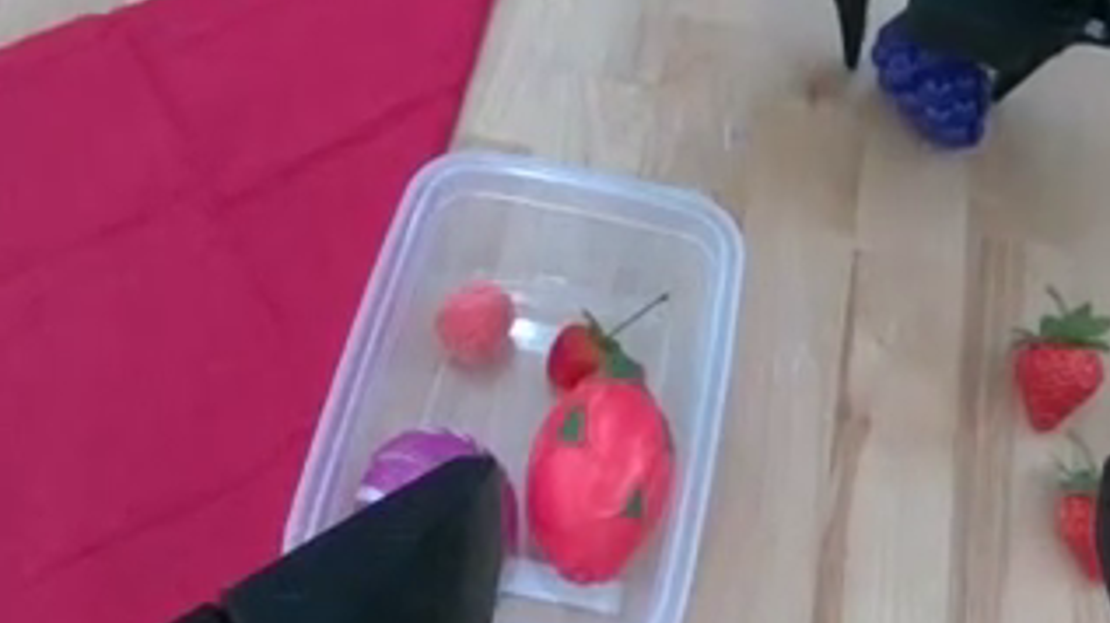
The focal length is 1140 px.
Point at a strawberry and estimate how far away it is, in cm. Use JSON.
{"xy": [1059, 348], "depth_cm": 43.3}
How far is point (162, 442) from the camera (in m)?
0.392
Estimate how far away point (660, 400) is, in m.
0.420
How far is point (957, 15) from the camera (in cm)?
40.2
